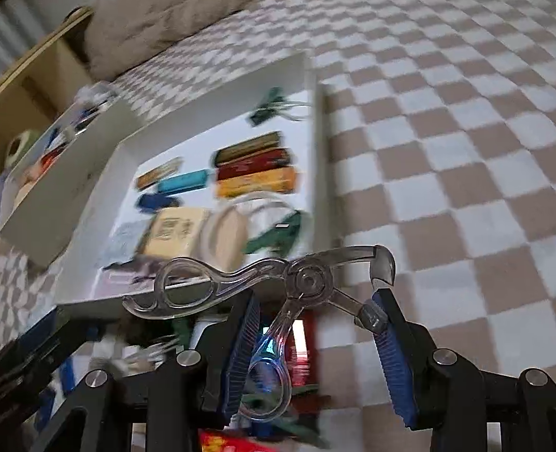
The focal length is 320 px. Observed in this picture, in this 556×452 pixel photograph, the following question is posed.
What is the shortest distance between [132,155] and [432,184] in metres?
0.427

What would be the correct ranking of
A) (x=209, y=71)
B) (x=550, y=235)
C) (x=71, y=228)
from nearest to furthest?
1. (x=550, y=235)
2. (x=71, y=228)
3. (x=209, y=71)

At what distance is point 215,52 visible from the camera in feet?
1.963

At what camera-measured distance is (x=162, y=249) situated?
0.853 ft

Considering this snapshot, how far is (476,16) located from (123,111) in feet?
1.752

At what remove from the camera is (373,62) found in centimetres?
33.3

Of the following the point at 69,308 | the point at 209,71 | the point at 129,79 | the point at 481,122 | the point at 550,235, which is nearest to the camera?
the point at 550,235

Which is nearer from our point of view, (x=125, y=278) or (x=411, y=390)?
(x=411, y=390)

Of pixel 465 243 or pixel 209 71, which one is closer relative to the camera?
pixel 465 243

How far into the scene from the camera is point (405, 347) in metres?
0.079

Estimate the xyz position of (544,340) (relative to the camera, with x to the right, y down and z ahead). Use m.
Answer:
(0.137, 0.063, 0.116)

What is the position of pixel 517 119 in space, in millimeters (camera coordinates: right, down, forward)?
(193, -87, 196)

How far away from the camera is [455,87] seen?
0.819 feet

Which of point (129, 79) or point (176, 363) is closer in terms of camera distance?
point (176, 363)

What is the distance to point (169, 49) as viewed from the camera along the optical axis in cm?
85.2

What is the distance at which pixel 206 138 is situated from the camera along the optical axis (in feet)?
1.321

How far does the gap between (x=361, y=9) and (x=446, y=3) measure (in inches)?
5.96

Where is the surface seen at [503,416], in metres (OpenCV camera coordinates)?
(0.056, 0.050, 0.056)

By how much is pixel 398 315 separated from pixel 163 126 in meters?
0.415

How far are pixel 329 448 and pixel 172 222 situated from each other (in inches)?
8.46

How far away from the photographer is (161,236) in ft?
0.883

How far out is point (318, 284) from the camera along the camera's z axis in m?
0.116

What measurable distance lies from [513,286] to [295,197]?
17.8 cm
